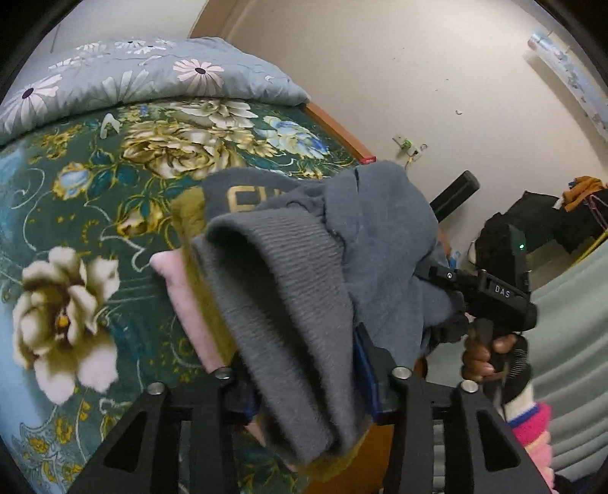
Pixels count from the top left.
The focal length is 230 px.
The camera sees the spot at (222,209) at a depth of 12 cm.
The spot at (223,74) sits 38 cm from the camera.
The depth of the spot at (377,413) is 6 cm.
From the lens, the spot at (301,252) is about 8 cm away.
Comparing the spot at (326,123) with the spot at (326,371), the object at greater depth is the spot at (326,123).
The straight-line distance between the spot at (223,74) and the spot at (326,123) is 38 cm.
